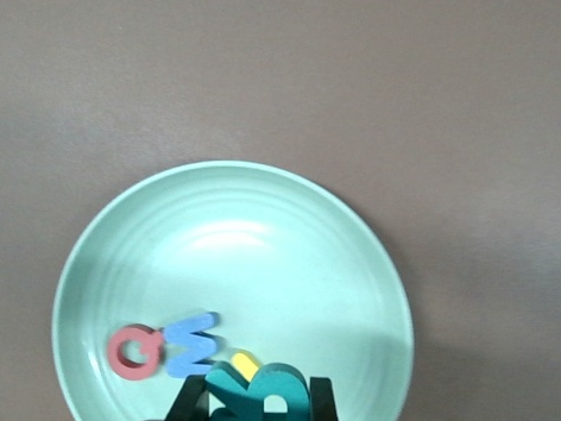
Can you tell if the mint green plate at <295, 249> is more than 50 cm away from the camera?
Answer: No
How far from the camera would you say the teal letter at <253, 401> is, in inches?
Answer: 5.5
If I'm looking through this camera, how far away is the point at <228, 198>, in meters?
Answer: 0.264
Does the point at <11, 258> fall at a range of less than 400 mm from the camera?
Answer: Yes
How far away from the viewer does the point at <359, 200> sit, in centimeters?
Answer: 26.7
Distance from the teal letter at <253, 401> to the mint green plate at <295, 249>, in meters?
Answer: 0.132
